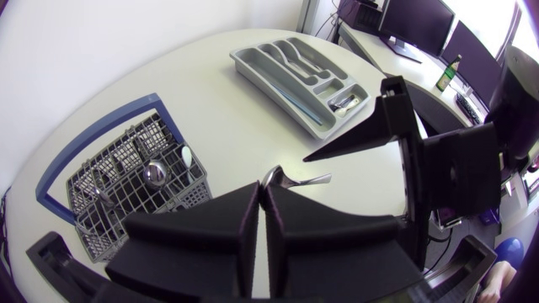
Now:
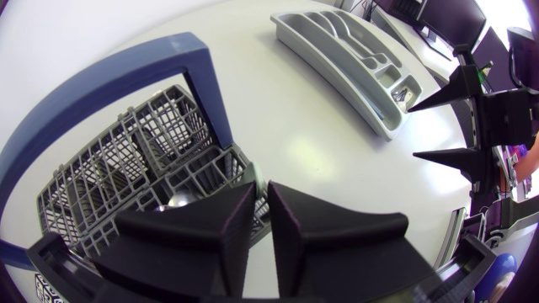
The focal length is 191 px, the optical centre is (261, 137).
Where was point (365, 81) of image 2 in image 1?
[306, 96]
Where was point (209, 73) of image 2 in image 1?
[162, 108]
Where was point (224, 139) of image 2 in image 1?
[179, 139]
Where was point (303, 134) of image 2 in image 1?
[248, 141]
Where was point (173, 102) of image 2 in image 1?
[156, 121]
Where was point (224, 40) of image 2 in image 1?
[196, 75]
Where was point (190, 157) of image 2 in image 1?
[162, 148]
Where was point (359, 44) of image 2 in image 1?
[308, 64]
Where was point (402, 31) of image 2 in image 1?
[366, 43]
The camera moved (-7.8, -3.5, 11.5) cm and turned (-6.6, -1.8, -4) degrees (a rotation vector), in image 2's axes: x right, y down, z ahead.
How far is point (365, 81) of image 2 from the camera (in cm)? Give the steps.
Match in image 1: (306, 96)
Lens distortion: too large to triangulate
Depth ≈ 34.1 cm
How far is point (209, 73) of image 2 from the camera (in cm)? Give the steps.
Match in image 1: (162, 108)
Lens distortion: too large to triangulate
Depth ≈ 7.0 cm
